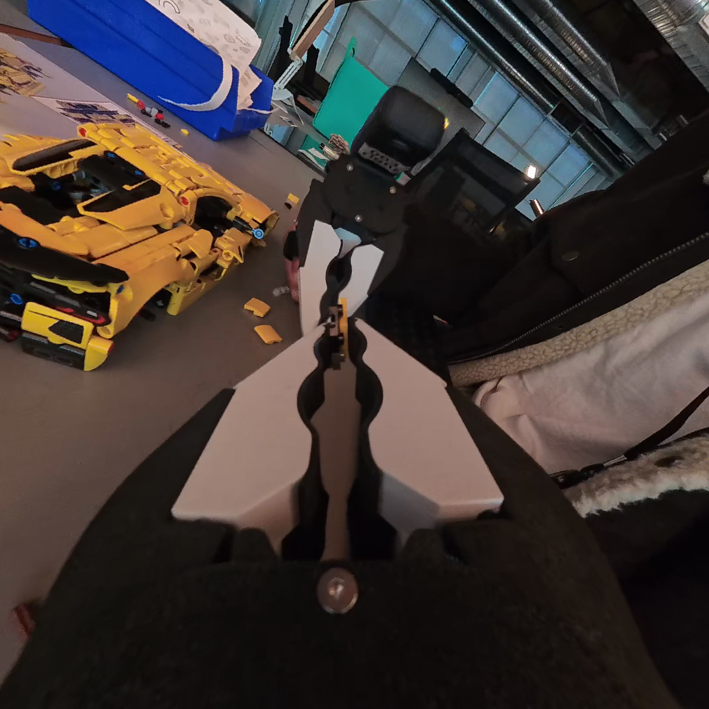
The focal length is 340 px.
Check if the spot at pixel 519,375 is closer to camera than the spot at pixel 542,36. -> Yes
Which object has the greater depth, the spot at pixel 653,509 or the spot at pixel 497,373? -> The spot at pixel 497,373
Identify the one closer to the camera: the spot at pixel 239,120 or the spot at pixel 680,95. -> The spot at pixel 239,120
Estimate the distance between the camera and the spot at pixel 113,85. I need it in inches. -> 17.3 inches
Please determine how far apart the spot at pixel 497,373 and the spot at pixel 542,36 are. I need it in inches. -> 252.4 inches
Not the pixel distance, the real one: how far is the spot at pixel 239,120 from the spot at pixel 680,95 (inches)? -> 234.5 inches
